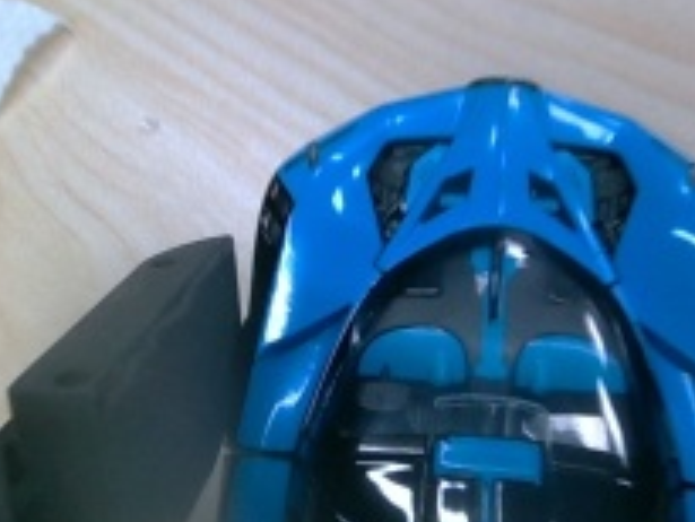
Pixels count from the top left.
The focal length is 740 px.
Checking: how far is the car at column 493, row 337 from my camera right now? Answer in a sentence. That's 76mm.
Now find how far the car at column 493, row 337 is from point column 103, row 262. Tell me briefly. About 81mm, straight-line.
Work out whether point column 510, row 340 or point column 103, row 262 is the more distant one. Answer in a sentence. The farther one is point column 103, row 262.
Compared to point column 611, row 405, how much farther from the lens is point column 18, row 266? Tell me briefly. Roughly 64mm.
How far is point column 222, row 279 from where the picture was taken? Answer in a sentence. It's 88mm away.
